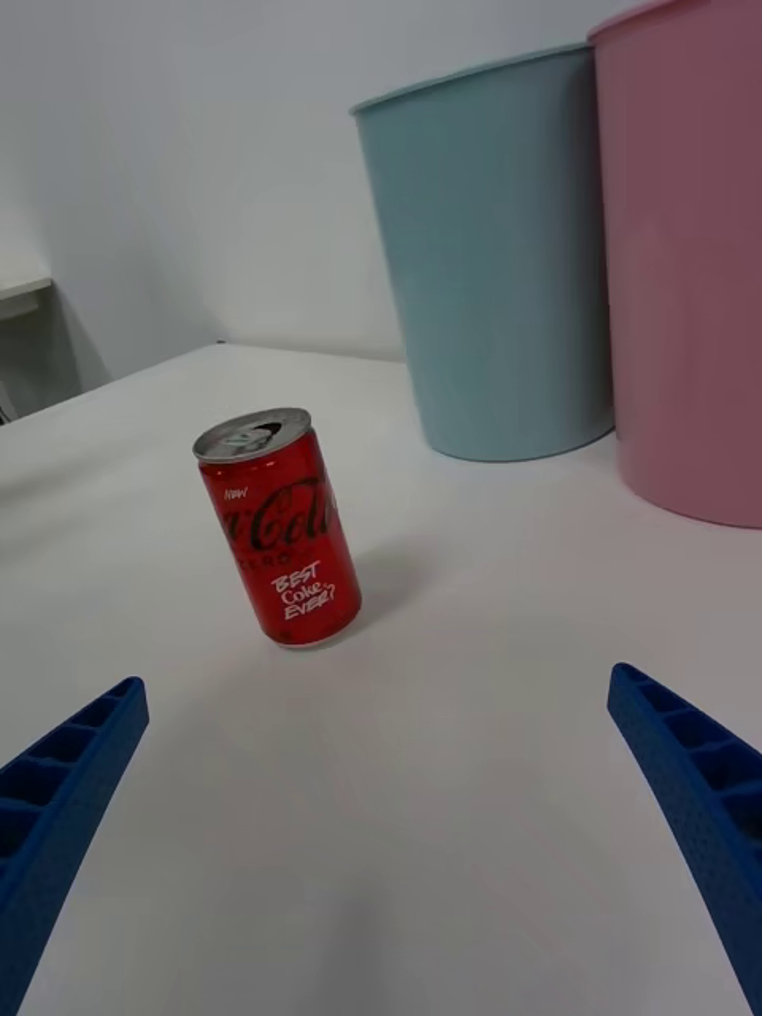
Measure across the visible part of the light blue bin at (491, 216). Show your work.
Actual size ~ 21.9 cm
Edge pixels: (470, 72), (554, 453)
Apparent size = sqrt((554 - 470)**2 + (453 - 72)**2) = 390 px
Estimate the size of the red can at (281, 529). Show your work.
Actual size ~ 11.0 cm
Edge pixels: (246, 416), (316, 642)
Apparent size = sqrt((316 - 246)**2 + (642 - 416)**2) = 237 px
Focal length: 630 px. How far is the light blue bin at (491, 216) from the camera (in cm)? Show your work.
Distance = focal length * actual size / apparent size = 630 * 21.9 / 390 = 35.4 cm
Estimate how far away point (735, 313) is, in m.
0.261
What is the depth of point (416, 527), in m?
0.371
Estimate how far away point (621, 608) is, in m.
0.276
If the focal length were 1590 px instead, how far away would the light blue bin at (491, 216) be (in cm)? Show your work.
Distance = focal length * actual size / apparent size = 1590 * 21.9 / 390 = 89.3 cm
